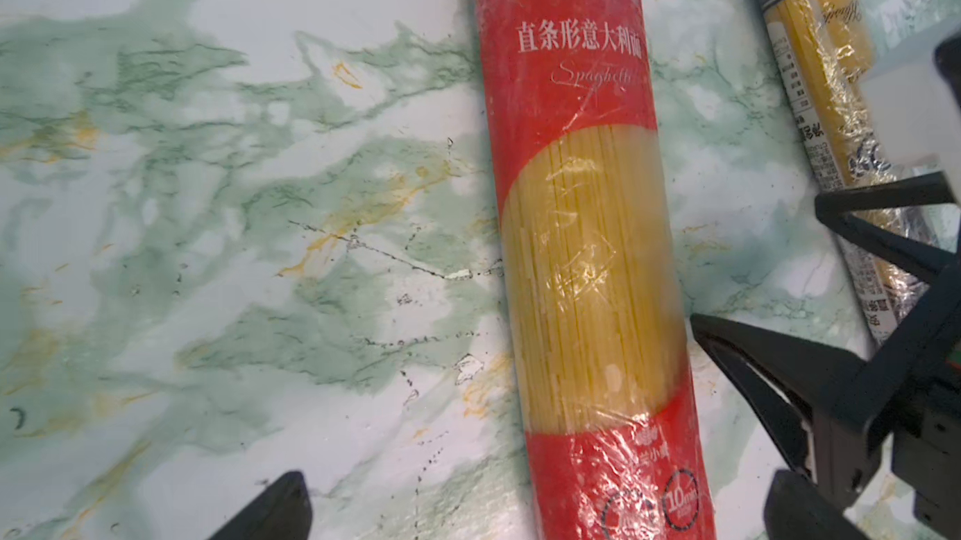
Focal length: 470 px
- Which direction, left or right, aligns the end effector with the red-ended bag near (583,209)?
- right
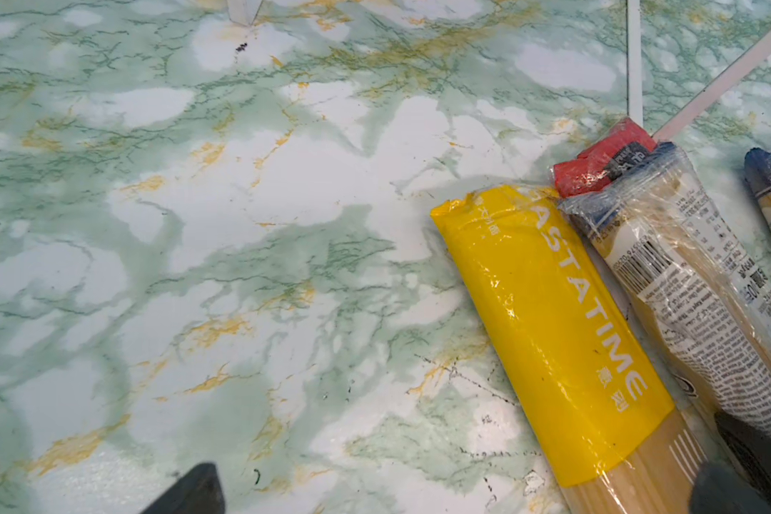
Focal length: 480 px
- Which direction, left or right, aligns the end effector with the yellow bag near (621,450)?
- right
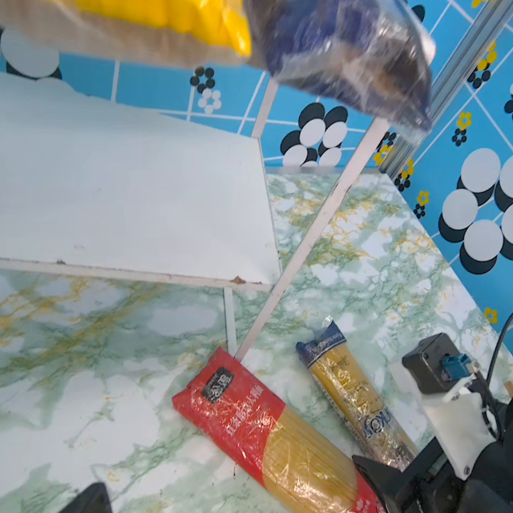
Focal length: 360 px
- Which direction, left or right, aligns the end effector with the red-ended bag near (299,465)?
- right
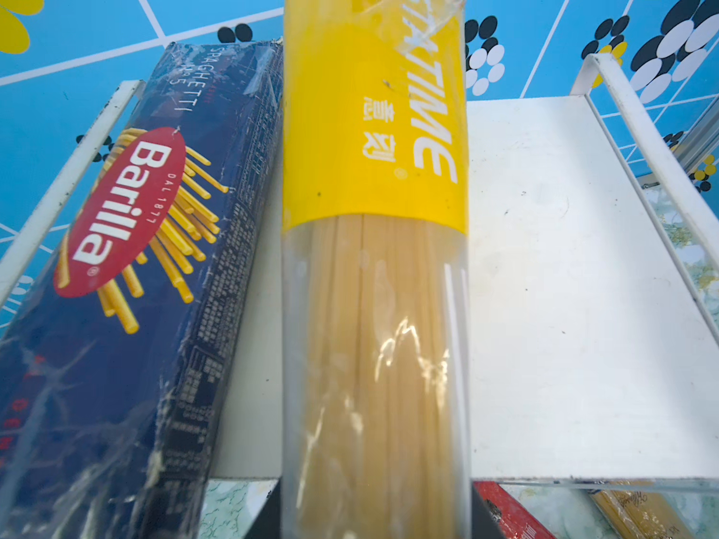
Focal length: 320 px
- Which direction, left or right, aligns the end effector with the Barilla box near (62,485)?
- left
